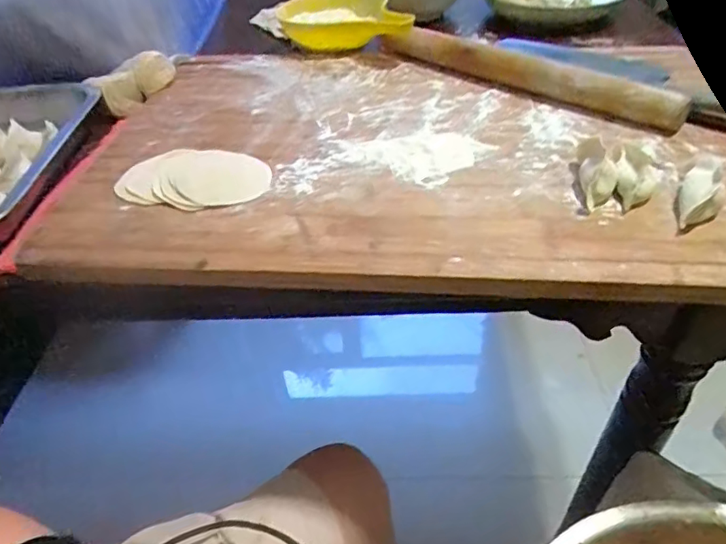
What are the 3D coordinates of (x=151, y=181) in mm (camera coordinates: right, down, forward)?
(-180, -77, 455)

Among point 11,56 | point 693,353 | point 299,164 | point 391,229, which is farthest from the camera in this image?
point 11,56

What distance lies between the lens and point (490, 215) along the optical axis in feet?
1.323

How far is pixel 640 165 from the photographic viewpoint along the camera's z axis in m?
0.394

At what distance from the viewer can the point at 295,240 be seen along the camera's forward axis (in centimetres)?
39.7

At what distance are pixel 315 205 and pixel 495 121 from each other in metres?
0.198

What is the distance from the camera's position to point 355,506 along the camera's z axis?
593 mm

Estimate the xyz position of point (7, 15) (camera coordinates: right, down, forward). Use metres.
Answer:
(-0.449, -0.323, 0.677)

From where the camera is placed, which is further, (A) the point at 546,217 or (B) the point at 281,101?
(B) the point at 281,101

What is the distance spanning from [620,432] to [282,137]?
0.481m

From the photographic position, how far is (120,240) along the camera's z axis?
1.334 ft

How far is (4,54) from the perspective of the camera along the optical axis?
0.785m

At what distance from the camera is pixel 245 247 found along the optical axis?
39.4 cm

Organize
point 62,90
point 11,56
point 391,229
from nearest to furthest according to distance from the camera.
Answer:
point 391,229 < point 62,90 < point 11,56

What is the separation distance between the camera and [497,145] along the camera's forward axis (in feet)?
1.539

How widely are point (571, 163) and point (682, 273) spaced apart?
135 millimetres

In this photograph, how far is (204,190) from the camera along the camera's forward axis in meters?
0.438

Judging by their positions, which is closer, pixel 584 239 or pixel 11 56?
pixel 584 239

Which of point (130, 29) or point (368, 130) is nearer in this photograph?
point (368, 130)

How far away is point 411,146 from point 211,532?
0.374 meters

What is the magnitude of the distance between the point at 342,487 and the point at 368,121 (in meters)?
0.391

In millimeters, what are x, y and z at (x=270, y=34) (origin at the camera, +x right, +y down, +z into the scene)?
(-129, -332, 749)

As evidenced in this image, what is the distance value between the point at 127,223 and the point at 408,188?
0.223 m
